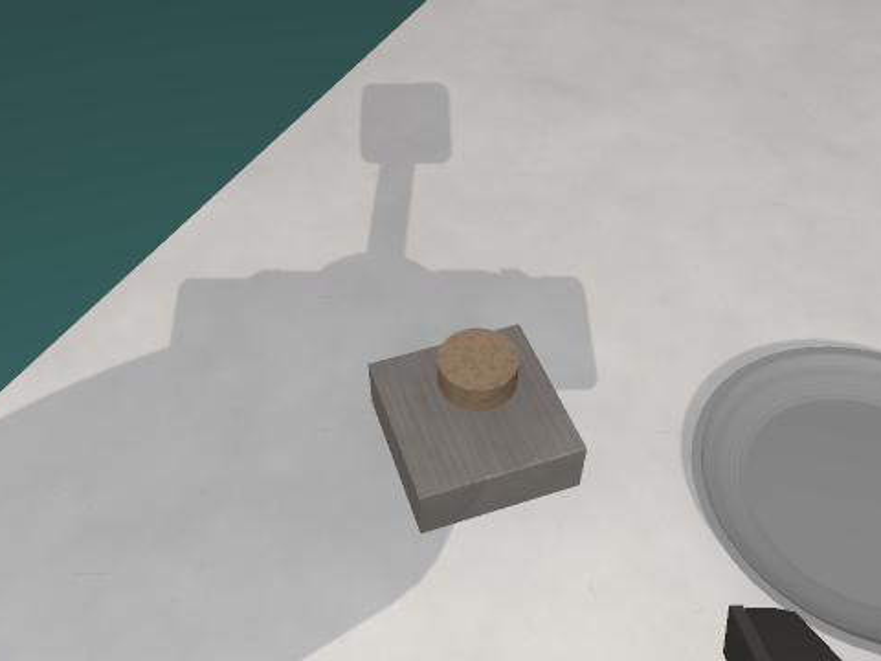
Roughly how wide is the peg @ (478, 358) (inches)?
about 1.2 inches

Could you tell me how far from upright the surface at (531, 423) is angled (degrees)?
about 90 degrees

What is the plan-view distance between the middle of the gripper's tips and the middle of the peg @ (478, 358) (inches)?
about 7.0 inches

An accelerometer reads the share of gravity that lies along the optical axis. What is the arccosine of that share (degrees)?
about 41 degrees

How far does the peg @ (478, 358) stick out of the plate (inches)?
about 0.5 inches

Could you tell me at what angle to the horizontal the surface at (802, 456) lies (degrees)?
about 0 degrees

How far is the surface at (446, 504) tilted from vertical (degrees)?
about 0 degrees

